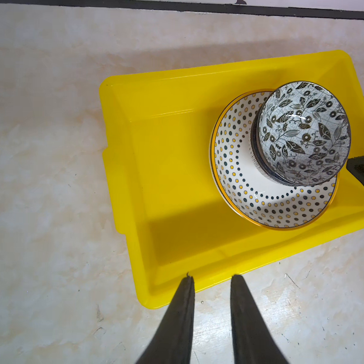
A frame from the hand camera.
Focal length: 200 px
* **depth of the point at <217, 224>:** 317 millimetres
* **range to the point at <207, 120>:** 337 millimetres
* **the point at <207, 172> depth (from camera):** 324 millimetres
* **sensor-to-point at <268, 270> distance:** 325 millimetres
